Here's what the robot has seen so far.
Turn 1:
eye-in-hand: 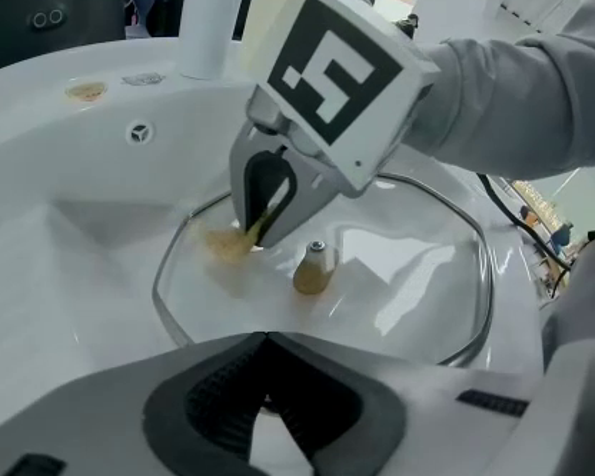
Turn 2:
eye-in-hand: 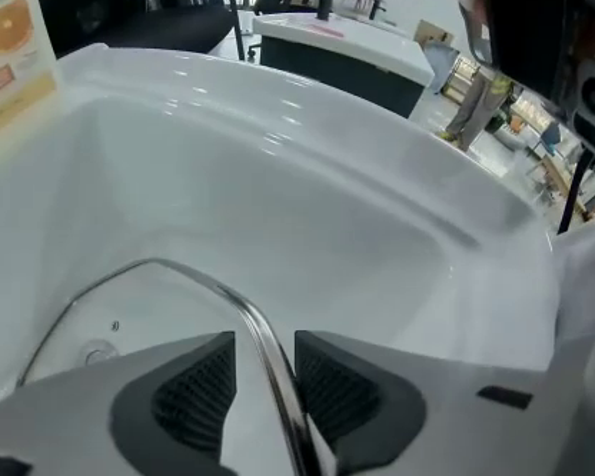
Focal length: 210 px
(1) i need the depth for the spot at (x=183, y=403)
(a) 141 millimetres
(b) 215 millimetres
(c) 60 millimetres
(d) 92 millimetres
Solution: (c) 60 millimetres
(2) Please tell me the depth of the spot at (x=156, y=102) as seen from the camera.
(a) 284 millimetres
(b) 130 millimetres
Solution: (b) 130 millimetres
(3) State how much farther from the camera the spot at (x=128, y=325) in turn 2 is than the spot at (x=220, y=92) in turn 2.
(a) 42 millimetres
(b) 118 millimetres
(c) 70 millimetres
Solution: (a) 42 millimetres
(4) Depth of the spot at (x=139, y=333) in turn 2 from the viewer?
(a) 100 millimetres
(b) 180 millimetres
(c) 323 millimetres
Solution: (b) 180 millimetres
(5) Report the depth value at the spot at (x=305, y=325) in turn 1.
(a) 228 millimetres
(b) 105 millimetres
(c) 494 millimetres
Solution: (a) 228 millimetres
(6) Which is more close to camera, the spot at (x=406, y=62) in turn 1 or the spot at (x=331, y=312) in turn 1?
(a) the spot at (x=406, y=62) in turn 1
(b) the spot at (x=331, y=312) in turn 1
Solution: (a) the spot at (x=406, y=62) in turn 1
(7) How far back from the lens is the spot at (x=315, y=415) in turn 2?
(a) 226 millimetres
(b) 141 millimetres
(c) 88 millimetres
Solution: (c) 88 millimetres
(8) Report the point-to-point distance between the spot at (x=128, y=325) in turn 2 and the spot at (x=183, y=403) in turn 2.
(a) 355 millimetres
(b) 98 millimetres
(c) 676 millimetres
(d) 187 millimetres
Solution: (d) 187 millimetres
